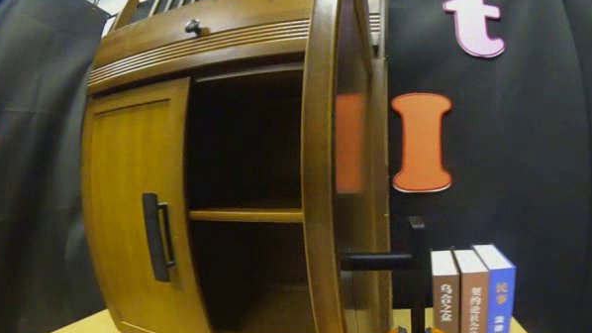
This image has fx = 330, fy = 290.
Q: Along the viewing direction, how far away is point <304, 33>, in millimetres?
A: 423 millimetres
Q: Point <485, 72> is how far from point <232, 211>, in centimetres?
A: 87.7 centimetres
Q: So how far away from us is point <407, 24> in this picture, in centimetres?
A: 93.5 centimetres
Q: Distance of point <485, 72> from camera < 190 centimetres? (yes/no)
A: yes
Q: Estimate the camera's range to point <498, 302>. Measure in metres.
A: 0.372 metres
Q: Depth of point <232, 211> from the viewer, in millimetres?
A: 467 millimetres
